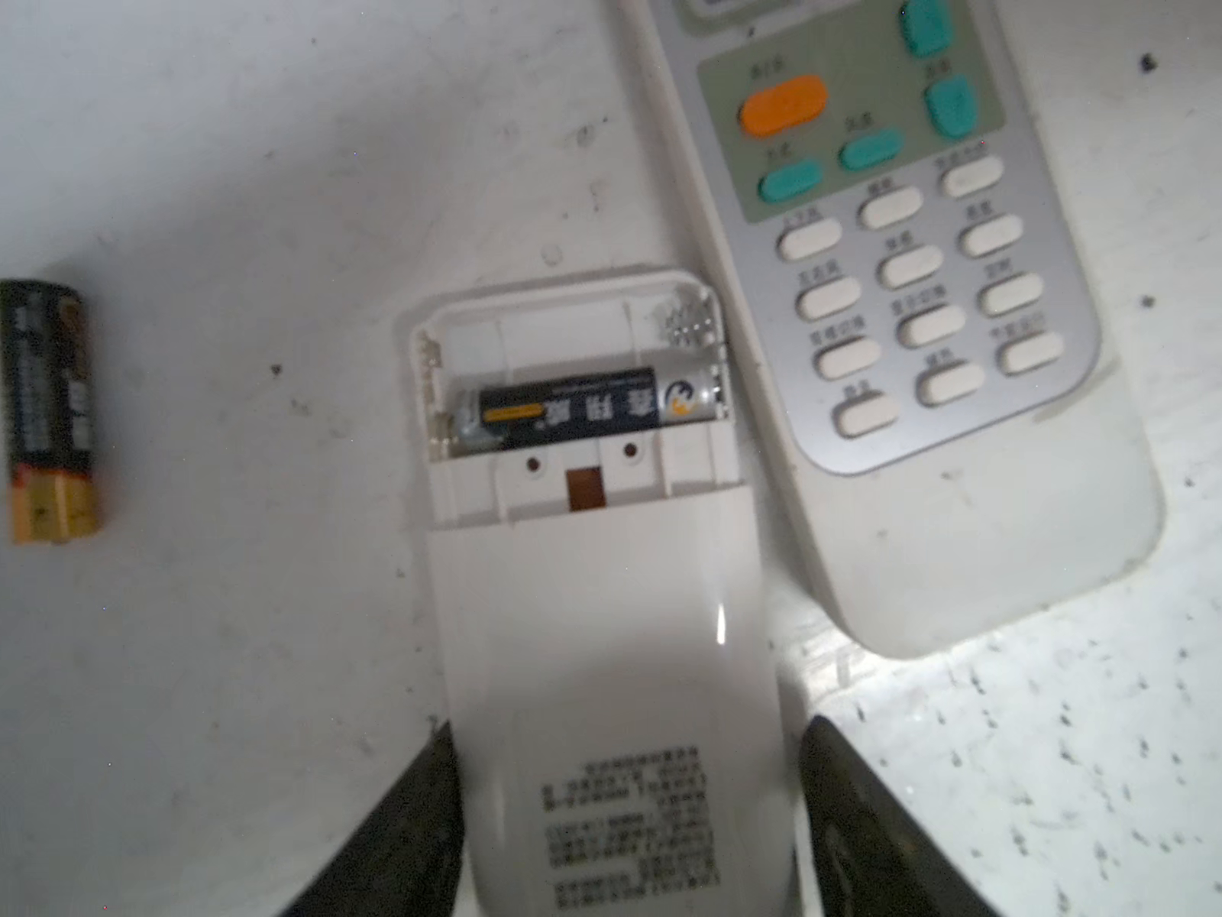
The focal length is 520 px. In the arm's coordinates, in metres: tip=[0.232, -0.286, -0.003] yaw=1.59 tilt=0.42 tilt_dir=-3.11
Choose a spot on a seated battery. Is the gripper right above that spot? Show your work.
Seated battery: at (584, 409)
Spot straight below the gripper: (628, 745)
Offset right in the image: about -0.007 m
Offset up in the image: about 0.056 m
Image right, in the arm's axes = (cos(yaw), sin(yaw)) = (cos(1.59), sin(1.59)) = (-0.019, 1.000)
Image up, in the arm's axes = (-sin(yaw), cos(yaw)) = (-1.000, -0.019)
Move = offset right * image right + offset up * image up = -0.007 * (-0.019, 1.000) + 0.056 * (-1.000, -0.019) = (-0.056, -0.008) m
Target = tip + move = (0.232, -0.286) + (-0.056, -0.008) = (0.176, -0.294) m
Distance to move = sqrt((-0.056)^2 + (-0.008)^2) = 0.057 m
Lined up (within 0.02 m)? 0.057 >= 0.02, so no
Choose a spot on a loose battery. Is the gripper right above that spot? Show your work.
Loose battery: at (50, 409)
Spot straight below the gripper: (628, 745)
Offset right in the image: about -0.100 m
Offset up in the image: about 0.057 m
Image right, in the arm's axes = (cos(yaw), sin(yaw)) = (cos(1.59), sin(1.59)) = (-0.019, 1.000)
Image up, in the arm's axes = (-sin(yaw), cos(yaw)) = (-1.000, -0.019)
Move = offset right * image right + offset up * image up = -0.100 * (-0.019, 1.000) + 0.057 * (-1.000, -0.019) = (-0.055, -0.101) m
Target = tip + move = (0.232, -0.286) + (-0.055, -0.101) = (0.177, -0.387) m
Distance to move = sqrt((-0.055)^2 + (-0.101)^2) = 0.115 m
Lined up (within 0.02 m)? 0.115 >= 0.02, so no
